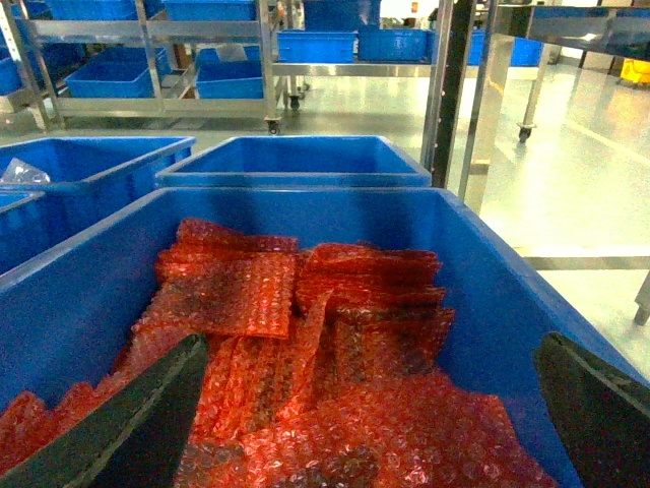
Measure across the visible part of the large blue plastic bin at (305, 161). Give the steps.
Real size ≈ 34.8 cm
Endpoints: (183, 161), (414, 161)
Apparent size = 414 - 183 = 231 px
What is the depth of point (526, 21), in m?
0.601
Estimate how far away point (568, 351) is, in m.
0.092
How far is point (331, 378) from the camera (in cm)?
31.7
